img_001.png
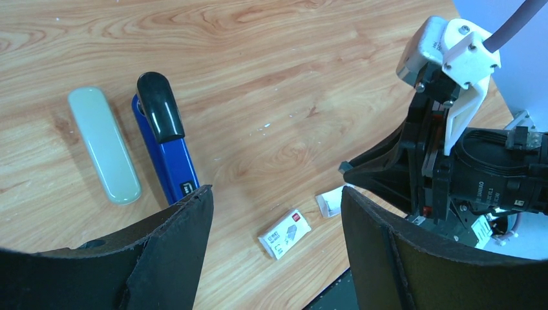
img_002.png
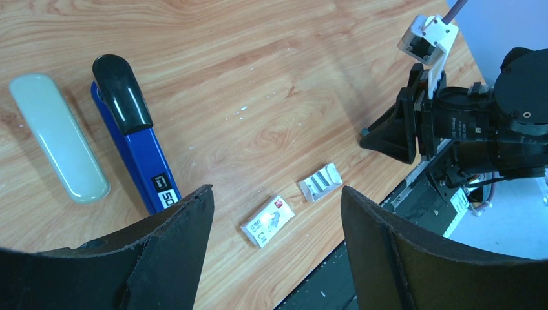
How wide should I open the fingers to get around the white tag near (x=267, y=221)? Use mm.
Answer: 31
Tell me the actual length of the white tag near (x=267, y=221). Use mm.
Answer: 57
